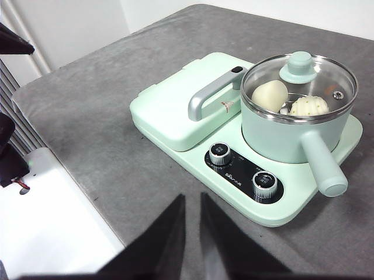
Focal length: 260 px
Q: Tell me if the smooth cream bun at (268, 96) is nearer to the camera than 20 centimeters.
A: No.
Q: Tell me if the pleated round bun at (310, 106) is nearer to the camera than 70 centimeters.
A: Yes.
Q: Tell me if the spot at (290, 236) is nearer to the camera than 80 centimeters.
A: Yes.
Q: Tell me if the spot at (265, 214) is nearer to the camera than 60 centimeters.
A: Yes.
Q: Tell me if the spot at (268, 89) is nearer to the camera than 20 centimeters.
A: No.
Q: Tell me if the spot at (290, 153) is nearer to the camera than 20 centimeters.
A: No.
